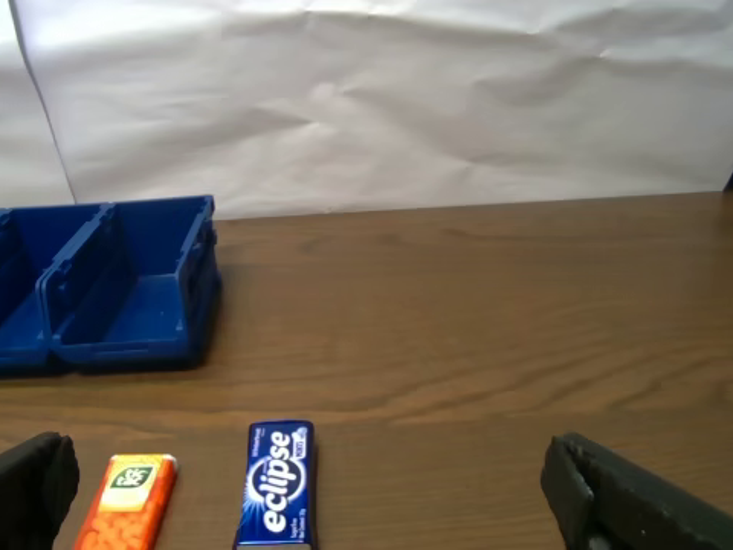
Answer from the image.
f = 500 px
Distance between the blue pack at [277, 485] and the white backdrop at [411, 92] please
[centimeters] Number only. 45.0
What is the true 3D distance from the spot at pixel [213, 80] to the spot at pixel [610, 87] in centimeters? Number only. 44.7
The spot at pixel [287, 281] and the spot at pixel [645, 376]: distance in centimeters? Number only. 30.1
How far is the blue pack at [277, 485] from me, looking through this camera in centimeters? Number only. 25.9
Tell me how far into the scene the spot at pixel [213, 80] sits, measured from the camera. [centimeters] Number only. 52.6
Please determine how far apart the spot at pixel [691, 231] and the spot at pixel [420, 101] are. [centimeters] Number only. 32.7
